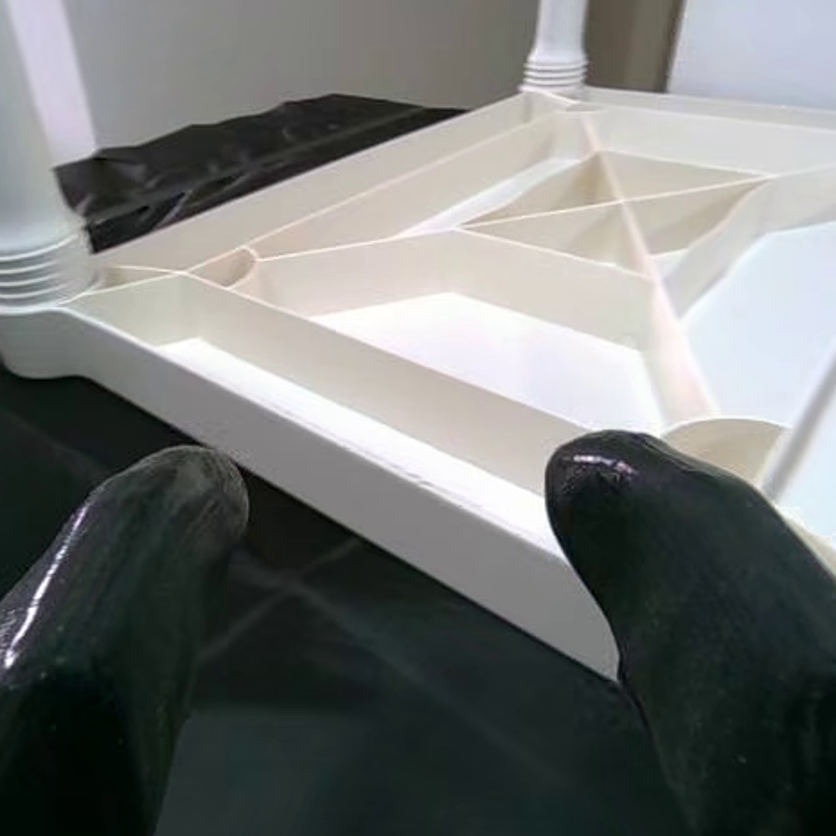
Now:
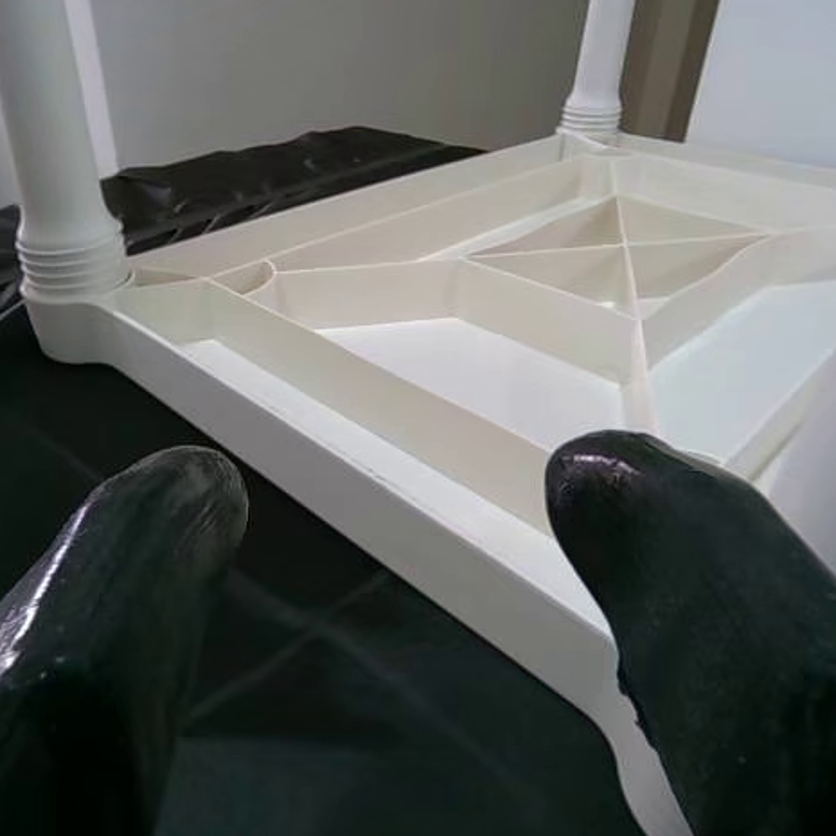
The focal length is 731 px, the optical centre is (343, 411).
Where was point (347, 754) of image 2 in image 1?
[312, 712]
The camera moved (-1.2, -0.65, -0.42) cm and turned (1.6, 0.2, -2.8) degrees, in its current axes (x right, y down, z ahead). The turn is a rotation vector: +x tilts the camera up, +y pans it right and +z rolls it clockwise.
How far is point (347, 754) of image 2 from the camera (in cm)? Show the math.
In image 1: (312, 712)
Lens distortion: small
With the camera's turn undone = (312, 712) rotated by (-1.6, -0.2, 2.8) degrees = (294, 734)
Shift in x = 294 - 347 = -53 px
Pixels from centre = 294 - 343 = -49 px
Depth = (focal length * move right - pixels from centre * move ahead) / shift = (731 * (-1.2) - (-49) * (-0.42)) / (-53) = (-877.2 - 20.58) / (-53) = -897.78 / (-53) = 16.9 cm
